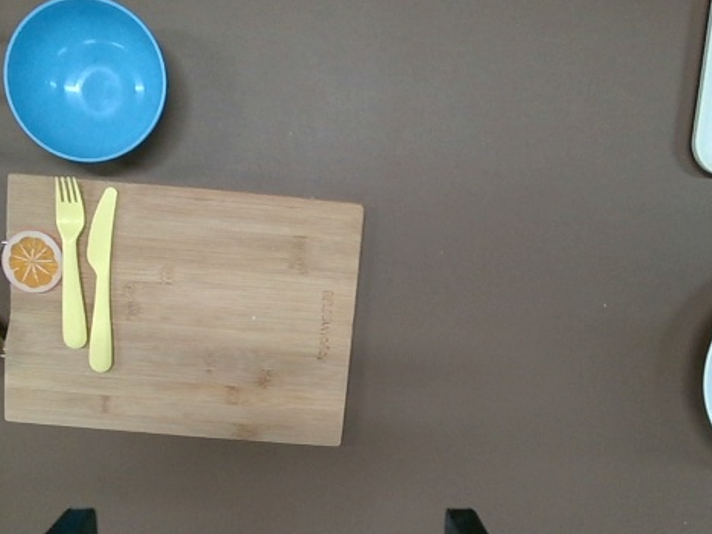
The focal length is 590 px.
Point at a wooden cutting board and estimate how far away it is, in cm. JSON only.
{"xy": [184, 312], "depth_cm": 55.9}
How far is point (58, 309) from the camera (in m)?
0.554
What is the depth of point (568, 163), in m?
0.564
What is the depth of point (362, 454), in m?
0.594
